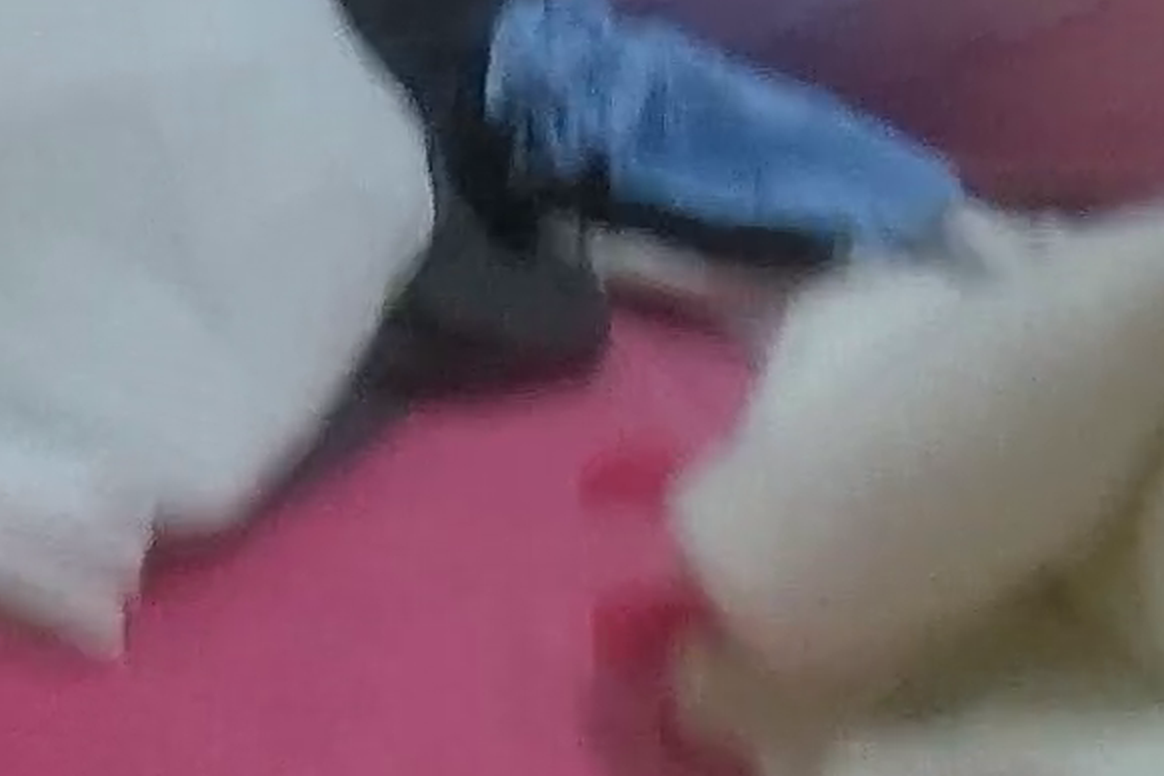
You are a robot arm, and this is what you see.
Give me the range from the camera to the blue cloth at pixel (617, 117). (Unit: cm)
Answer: 50.9
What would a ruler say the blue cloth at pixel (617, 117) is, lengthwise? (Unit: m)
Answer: 0.161
